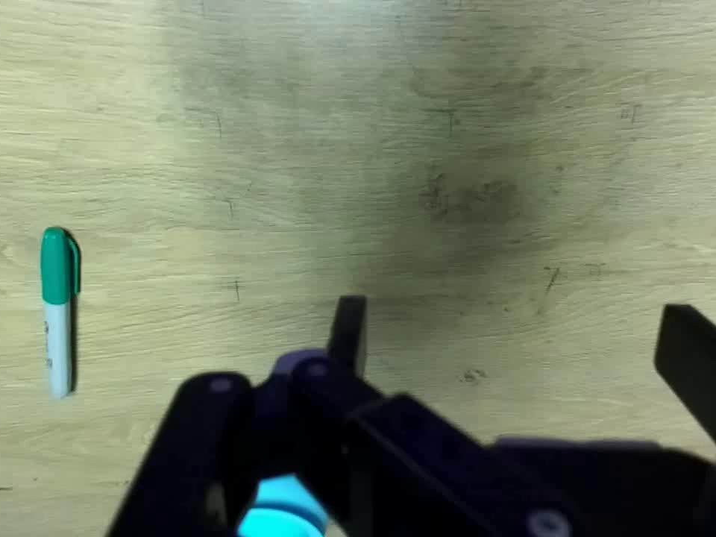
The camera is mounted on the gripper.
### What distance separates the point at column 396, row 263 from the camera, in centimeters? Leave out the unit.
40.3

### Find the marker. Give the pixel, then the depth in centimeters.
column 57, row 313, 39.5 cm

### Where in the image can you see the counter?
column 664, row 186

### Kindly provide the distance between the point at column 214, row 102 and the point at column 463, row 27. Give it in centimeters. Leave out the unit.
16.2

